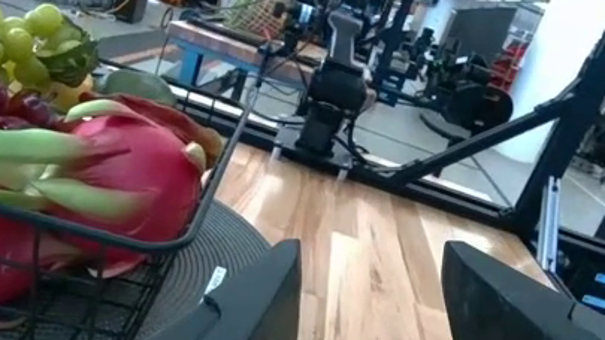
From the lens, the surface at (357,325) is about 40.7 centimetres away.
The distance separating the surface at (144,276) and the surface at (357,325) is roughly 17.8 centimetres.
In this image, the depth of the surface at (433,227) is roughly 67.9 centimetres.
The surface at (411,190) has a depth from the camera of 75.1 centimetres.
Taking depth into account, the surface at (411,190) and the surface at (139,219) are 55.1 centimetres apart.
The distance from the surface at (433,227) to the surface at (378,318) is 28.5 centimetres.
